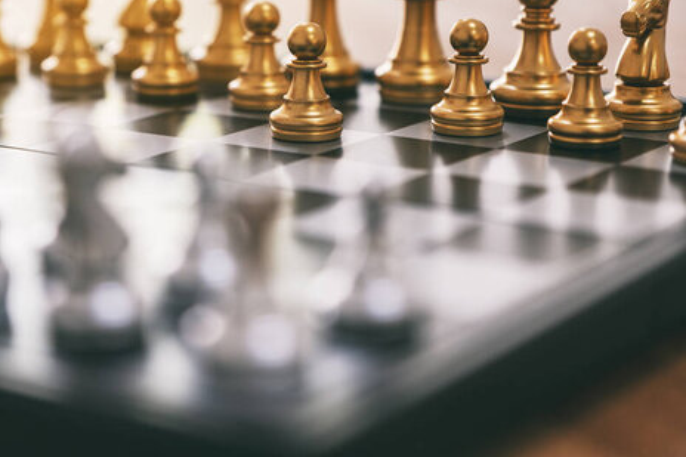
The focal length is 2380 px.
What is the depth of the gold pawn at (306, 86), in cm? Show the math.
Endpoints: (309, 22), (308, 144)
True span ≈ 3.4 cm
Span in the image = sqrt((309 - 308)^2 + (144 - 22)^2) = 122 px
Depth = focal length * true span / span in the image = 2380 * 3.4 / 122 = 66.3 cm
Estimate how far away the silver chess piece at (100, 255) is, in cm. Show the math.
Endpoints: (78, 129), (100, 353)
True span ≈ 4.8 cm
Span in the image = sqrt((100 - 78)^2 + (353 - 129)^2) = 225 px
Depth = focal length * true span / span in the image = 2380 * 4.8 / 225 = 50.8 cm
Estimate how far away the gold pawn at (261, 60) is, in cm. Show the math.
Endpoints: (273, 4), (248, 112)
True span ≈ 3.3 cm
Span in the image = sqrt((273 - 248)^2 + (112 - 4)^2) = 111 px
Depth = focal length * true span / span in the image = 2380 * 3.3 / 111 = 70.8 cm
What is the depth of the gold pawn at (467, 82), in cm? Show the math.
Endpoints: (467, 19), (466, 137)
True span ≈ 3.3 cm
Span in the image = sqrt((467 - 466)^2 + (137 - 19)^2) = 118 px
Depth = focal length * true span / span in the image = 2380 * 3.3 / 118 = 66.6 cm
